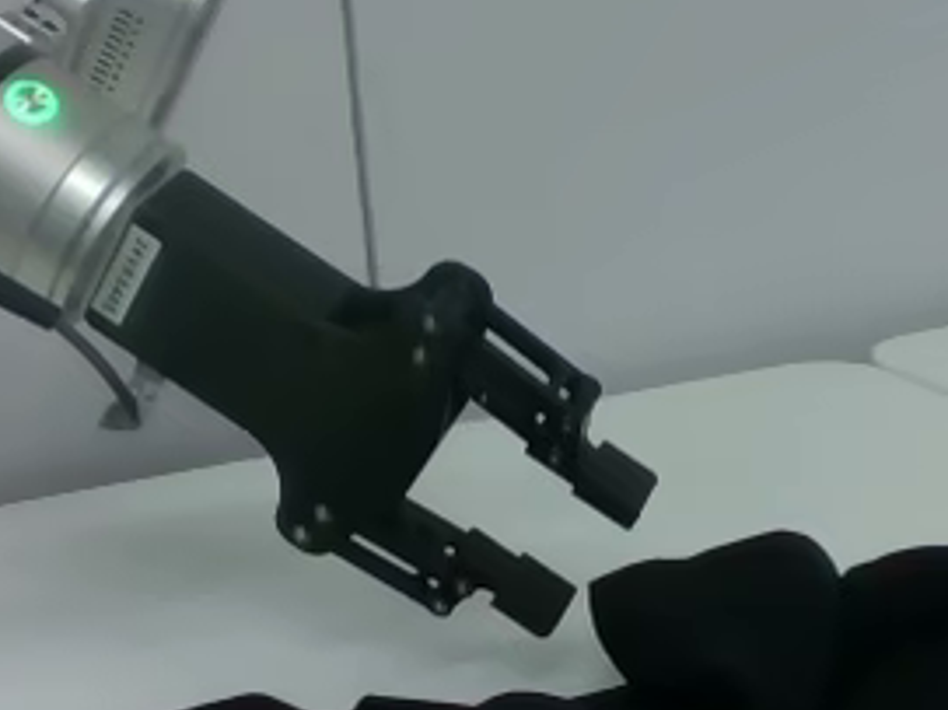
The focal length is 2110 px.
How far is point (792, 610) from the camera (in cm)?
55.2
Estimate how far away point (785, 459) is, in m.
0.750
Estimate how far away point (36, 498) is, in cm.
79.5
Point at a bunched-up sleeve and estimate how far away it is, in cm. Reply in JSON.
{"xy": [725, 617], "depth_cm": 54.5}
